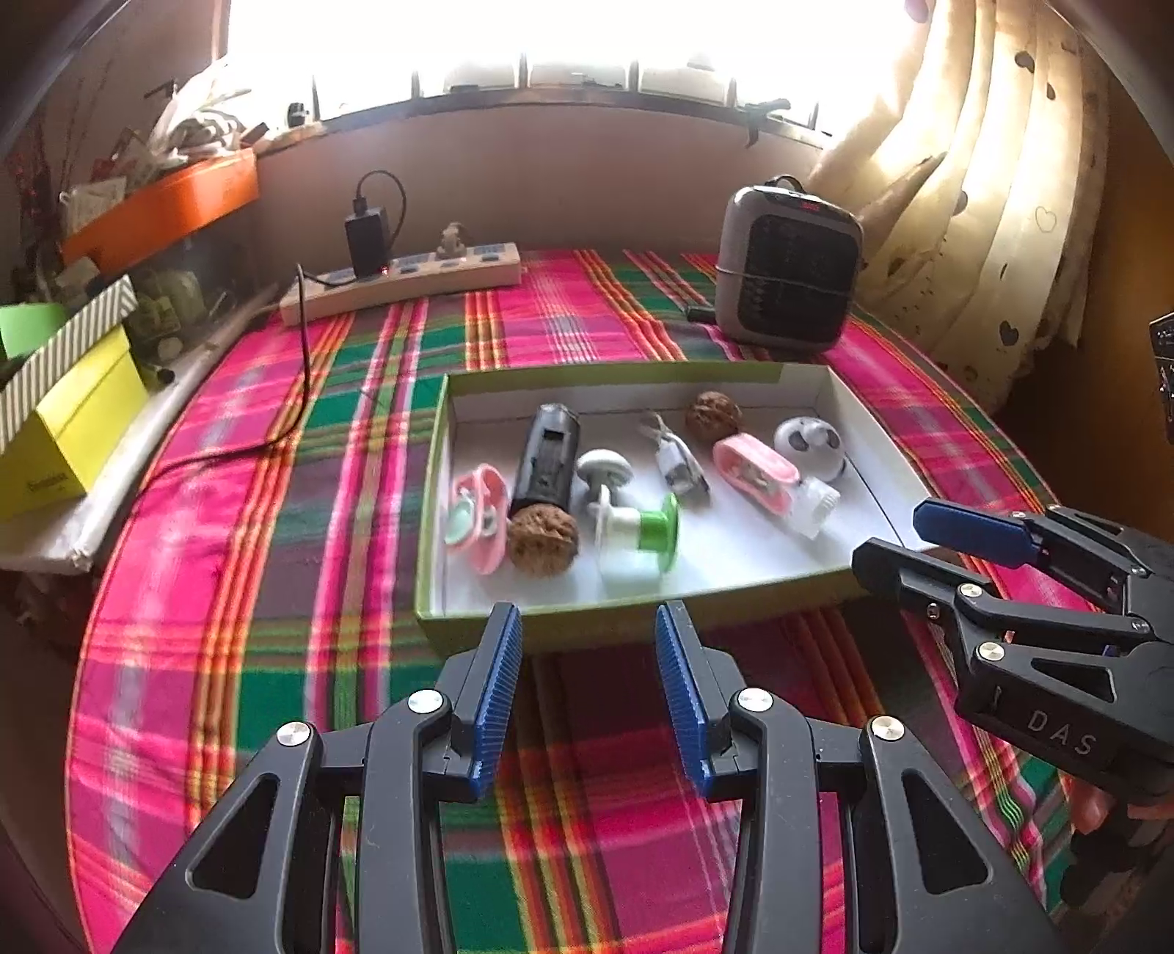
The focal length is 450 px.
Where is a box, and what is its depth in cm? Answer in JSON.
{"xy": [739, 568], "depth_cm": 19.5}
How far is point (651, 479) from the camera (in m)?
0.230
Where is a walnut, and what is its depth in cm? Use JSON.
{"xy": [540, 534], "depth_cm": 17.4}
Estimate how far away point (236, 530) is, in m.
0.195
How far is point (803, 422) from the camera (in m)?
0.237
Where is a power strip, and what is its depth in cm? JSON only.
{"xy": [486, 266], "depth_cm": 38.8}
